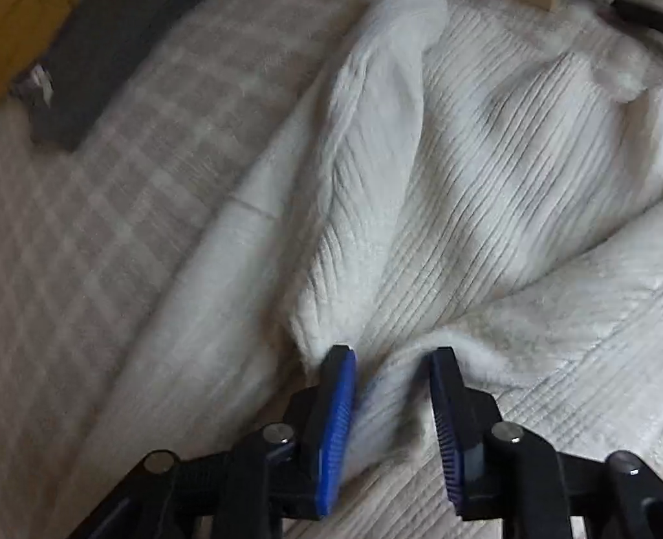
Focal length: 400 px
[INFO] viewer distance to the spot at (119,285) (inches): 7.4
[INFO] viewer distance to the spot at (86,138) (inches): 9.7
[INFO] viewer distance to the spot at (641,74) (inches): 5.5
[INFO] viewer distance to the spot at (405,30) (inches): 6.5
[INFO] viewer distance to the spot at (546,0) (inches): 6.4
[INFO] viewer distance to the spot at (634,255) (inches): 4.2
